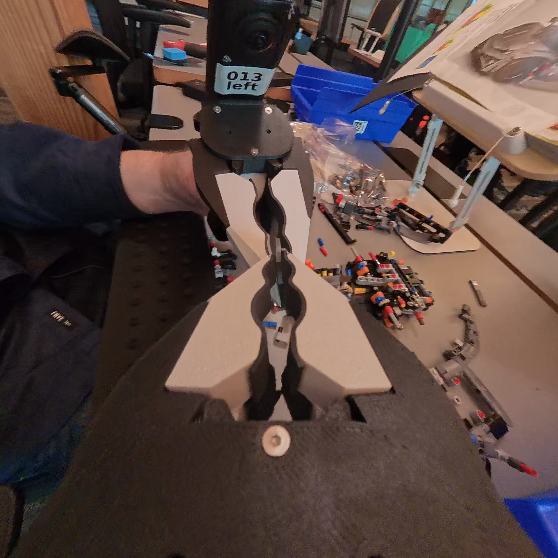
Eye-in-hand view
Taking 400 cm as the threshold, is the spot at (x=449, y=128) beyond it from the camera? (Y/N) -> N
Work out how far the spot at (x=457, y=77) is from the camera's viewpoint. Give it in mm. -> Around 343 mm.
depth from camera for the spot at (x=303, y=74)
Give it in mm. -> 684 mm from the camera.
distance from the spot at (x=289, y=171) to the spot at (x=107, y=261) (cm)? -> About 32.0 cm, straight-line.
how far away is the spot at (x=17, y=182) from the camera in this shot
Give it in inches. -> Around 9.7 in.
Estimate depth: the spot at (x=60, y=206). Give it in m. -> I'd say 0.264 m.
